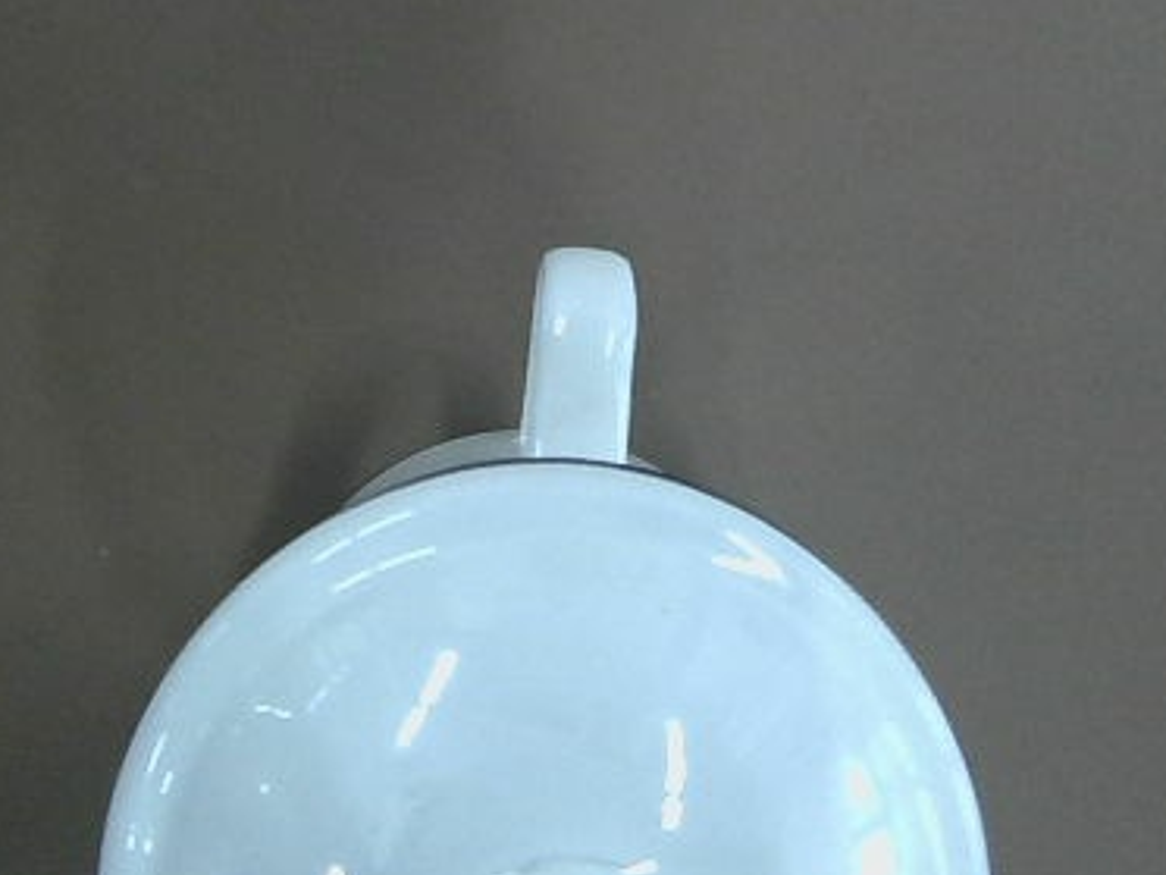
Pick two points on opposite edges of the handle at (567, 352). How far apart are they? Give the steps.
True size ≈ 1.5 cm
Edge pixels: (530, 350), (630, 358)
Size in the image = sqrt((630 - 530)^2 + (358 - 350)^2) = 100 px
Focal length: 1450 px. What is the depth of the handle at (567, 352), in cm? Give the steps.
Depth = focal length * true size / size in the image = 1450 * 1.5 / 100 = 21.8 cm
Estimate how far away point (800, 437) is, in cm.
29.1
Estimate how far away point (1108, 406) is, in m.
0.290
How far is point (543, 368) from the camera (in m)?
0.211
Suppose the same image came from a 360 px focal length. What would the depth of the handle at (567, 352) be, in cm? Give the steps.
Depth = focal length * true size / size in the image = 360 * 1.5 / 100 = 5.4 cm
